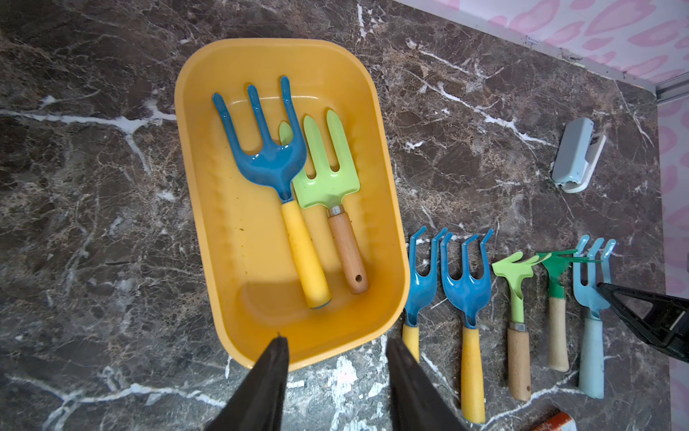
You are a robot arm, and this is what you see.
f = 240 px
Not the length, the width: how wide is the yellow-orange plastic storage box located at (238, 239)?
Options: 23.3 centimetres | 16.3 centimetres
16.3 centimetres

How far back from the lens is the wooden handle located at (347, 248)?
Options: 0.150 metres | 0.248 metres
0.248 metres

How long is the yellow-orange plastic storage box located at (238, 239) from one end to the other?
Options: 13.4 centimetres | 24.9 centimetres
24.9 centimetres

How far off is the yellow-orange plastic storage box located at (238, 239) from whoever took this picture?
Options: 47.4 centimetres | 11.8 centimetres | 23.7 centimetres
23.7 centimetres

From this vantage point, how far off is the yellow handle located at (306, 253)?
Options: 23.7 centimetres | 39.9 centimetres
23.7 centimetres

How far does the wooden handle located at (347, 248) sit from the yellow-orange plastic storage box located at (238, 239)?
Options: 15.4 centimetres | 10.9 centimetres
10.9 centimetres

